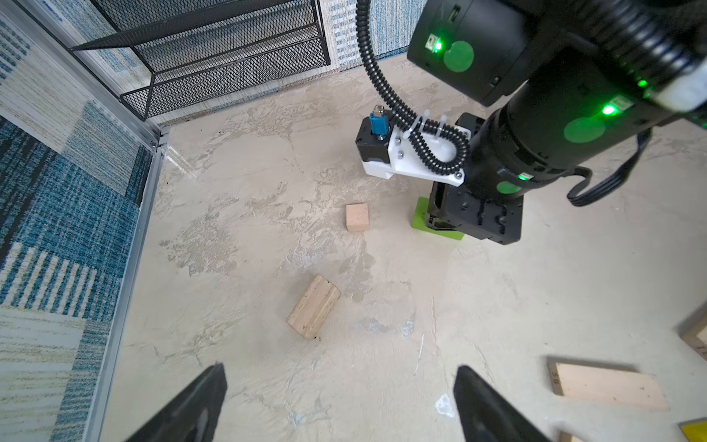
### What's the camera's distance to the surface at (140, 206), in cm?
49.5

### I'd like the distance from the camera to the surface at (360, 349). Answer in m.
0.271

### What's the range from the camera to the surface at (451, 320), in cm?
26.8

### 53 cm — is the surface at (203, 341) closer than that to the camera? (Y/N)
Y

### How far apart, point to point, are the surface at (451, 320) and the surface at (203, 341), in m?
0.294

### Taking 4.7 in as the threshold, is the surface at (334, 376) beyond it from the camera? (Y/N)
Y

